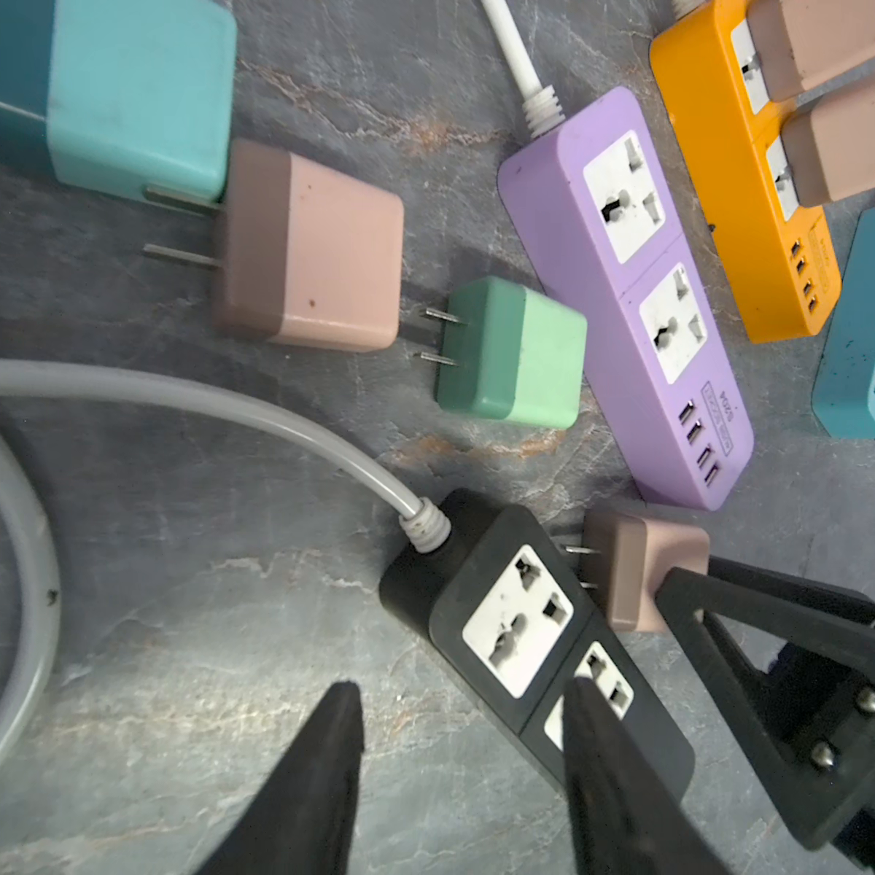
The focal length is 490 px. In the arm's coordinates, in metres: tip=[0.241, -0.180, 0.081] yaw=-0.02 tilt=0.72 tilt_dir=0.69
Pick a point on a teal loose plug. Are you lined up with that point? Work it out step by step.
Teal loose plug: at (101, 83)
Spot straight below the gripper: (319, 601)
Offset right in the picture ≈ -0.053 m
Offset up in the picture ≈ 0.115 m
Picture right, in the arm's axes = (cos(yaw), sin(yaw)) = (cos(-0.02), sin(-0.02)) = (1.000, -0.020)
Picture up, in the arm's axes = (-sin(yaw), cos(yaw)) = (0.020, 1.000)
Move = offset right × picture right + offset up × picture up = -0.053 × (1.000, -0.020) + 0.115 × (0.020, 1.000) = (-0.051, 0.116) m
Goal = tip + move = (0.241, -0.180) + (-0.051, 0.116) = (0.190, -0.064) m
Distance to move = √((-0.051)² + 0.116²) = 0.127 m
Lined up (within 0.02 m)? 0.127 ≥ 0.02, so no
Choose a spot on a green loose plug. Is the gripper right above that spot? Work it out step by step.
Green loose plug: at (509, 354)
Spot straight below the gripper: (319, 601)
Offset right in the picture ≈ 0.052 m
Offset up in the picture ≈ 0.072 m
Picture right, in the arm's axes = (cos(yaw), sin(yaw)) = (cos(-0.02), sin(-0.02)) = (1.000, -0.020)
Picture up, in the arm's axes = (-sin(yaw), cos(yaw)) = (0.020, 1.000)
Move = offset right × picture right + offset up × picture up = 0.052 × (1.000, -0.020) + 0.072 × (0.020, 1.000) = (0.053, 0.071) m
Goal = tip + move = (0.241, -0.180) + (0.053, 0.071) = (0.294, -0.109) m
Distance to move = √(0.053² + 0.071²) = 0.089 m
Lined up (within 0.02 m)? 0.089 ≥ 0.02, so no
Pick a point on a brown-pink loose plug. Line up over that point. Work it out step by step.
Brown-pink loose plug: at (310, 249)
Spot straight below the gripper: (319, 601)
Offset right in the picture ≈ -0.012 m
Offset up in the picture ≈ 0.092 m
Picture right, in the arm's axes = (cos(yaw), sin(yaw)) = (cos(-0.02), sin(-0.02)) = (1.000, -0.020)
Picture up, in the arm's axes = (-sin(yaw), cos(yaw)) = (0.020, 1.000)
Move = offset right × picture right + offset up × picture up = -0.012 × (1.000, -0.020) + 0.092 × (0.020, 1.000) = (-0.010, 0.092) m
Goal = tip + move = (0.241, -0.180) + (-0.010, 0.092) = (0.231, -0.088) m
Distance to move = √((-0.010)² + 0.092²) = 0.093 m
Lined up already (within 0.02 m)? 0.093 ≥ 0.02, so no
